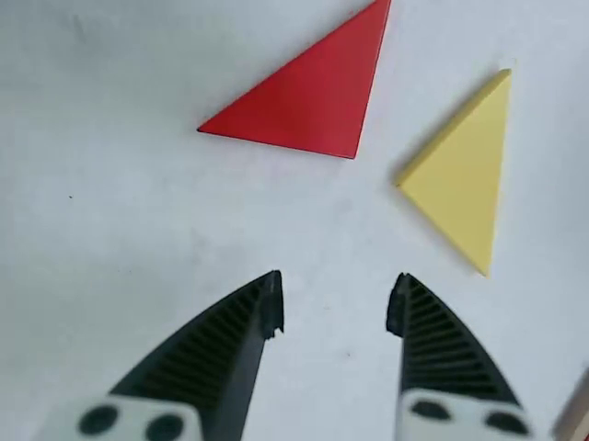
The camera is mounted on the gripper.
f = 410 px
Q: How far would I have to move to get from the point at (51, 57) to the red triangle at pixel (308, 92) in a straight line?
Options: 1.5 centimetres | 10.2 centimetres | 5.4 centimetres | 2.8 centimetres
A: 10.2 centimetres
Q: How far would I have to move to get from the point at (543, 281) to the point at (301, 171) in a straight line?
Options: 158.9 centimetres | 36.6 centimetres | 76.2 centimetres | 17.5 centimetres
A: 17.5 centimetres
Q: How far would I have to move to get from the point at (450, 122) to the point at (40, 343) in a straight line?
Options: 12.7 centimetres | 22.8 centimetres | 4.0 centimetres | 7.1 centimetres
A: 22.8 centimetres
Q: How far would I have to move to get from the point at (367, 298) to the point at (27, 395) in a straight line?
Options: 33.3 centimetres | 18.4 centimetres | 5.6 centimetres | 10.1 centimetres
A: 18.4 centimetres
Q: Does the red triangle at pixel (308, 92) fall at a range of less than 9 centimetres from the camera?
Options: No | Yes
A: No
